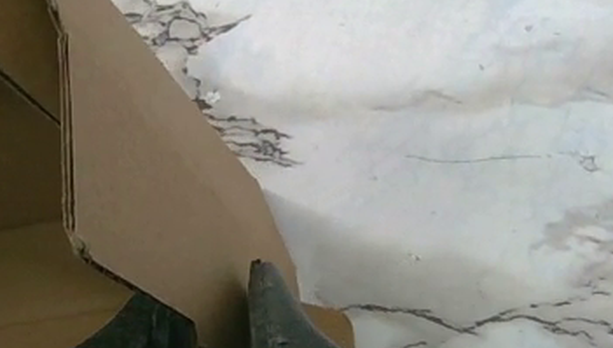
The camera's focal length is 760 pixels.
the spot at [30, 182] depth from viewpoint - 19.0 cm
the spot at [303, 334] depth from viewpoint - 10.2 cm
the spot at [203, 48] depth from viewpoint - 25.1 cm
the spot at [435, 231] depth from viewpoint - 20.5 cm
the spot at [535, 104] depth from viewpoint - 21.4 cm
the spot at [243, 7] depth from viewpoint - 25.4 cm
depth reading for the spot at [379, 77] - 23.0 cm
